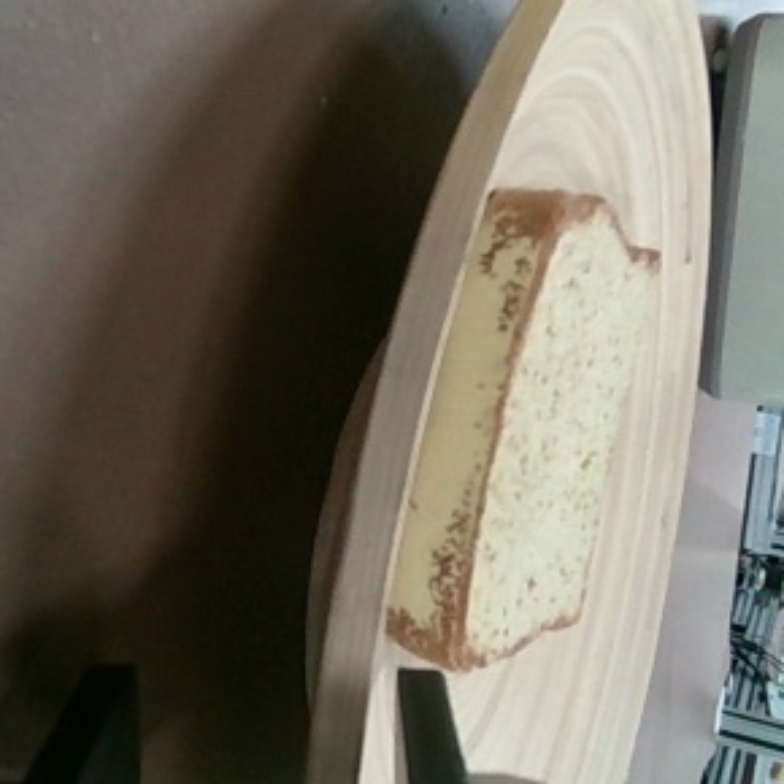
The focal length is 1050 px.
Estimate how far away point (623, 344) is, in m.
0.272
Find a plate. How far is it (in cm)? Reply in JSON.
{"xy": [647, 114], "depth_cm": 30.0}
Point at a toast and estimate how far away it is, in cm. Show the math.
Position in the image: (539, 423)
Edge pixels: (464, 668), (588, 192)
Span in the image = √((588 - 464)² + (668 - 192)²) = 492 px
Physical span ≈ 10.4 cm
Distance = focal length × physical span / span in the image = 1050 × 10.4 / 492 = 22.2 cm
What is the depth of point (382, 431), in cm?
14.9
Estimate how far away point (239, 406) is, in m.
0.191
